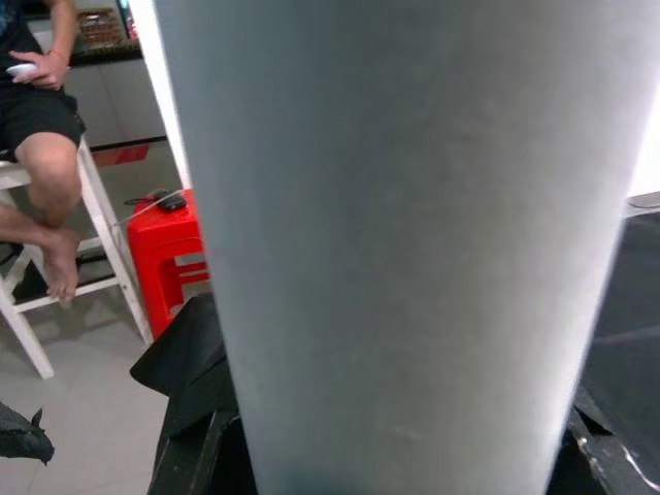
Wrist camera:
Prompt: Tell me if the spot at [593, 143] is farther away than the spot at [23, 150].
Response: nope

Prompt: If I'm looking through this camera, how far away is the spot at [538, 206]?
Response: approximately 1.7 inches

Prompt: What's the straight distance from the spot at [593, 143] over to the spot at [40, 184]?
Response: approximately 49.8 inches

